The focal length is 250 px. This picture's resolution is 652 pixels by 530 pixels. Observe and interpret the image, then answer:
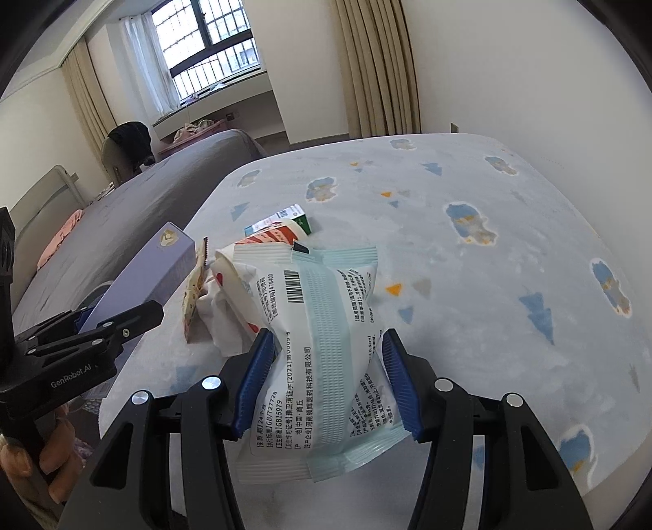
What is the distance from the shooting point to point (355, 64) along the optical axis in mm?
1219

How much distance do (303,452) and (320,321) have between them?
54mm

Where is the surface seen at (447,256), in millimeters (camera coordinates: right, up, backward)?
(124, 23, -239)

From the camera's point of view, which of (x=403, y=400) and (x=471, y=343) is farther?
(x=471, y=343)

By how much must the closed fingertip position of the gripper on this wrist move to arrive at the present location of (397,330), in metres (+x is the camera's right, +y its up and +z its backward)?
(0.057, -0.006, -0.070)

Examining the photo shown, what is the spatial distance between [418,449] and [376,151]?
1.629 ft

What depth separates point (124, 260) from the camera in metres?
0.472

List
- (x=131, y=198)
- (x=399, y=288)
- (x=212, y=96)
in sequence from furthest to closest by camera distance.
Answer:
(x=212, y=96), (x=131, y=198), (x=399, y=288)

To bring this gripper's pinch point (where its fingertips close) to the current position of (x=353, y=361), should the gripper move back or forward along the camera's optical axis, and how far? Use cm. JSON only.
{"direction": "back", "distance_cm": 3.7}

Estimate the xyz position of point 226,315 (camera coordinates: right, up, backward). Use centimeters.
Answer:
(-9.4, -3.5, -21.9)

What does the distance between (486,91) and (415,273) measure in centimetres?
81.7

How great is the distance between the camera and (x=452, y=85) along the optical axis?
2.522 ft

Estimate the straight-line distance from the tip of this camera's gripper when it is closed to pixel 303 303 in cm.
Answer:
4.5

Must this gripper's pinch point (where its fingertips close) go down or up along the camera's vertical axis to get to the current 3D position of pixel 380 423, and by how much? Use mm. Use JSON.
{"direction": "down", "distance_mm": 26}

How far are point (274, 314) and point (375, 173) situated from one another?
1.207 ft

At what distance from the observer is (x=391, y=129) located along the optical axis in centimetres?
155.4

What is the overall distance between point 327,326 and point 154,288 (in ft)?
0.425

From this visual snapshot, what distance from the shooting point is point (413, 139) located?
18.87 inches

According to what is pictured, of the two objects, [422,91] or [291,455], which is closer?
[291,455]

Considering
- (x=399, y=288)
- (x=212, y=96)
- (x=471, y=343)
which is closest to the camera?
(x=471, y=343)

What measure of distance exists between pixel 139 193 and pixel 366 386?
3.319 ft

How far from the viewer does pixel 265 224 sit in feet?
0.984

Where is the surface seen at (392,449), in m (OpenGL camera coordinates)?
(0.044, -0.116, -0.137)

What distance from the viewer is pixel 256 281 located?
3.99 inches

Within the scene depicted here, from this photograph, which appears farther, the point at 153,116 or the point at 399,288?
the point at 153,116

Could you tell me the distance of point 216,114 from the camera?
6.558 ft

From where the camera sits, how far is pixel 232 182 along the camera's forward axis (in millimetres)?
510
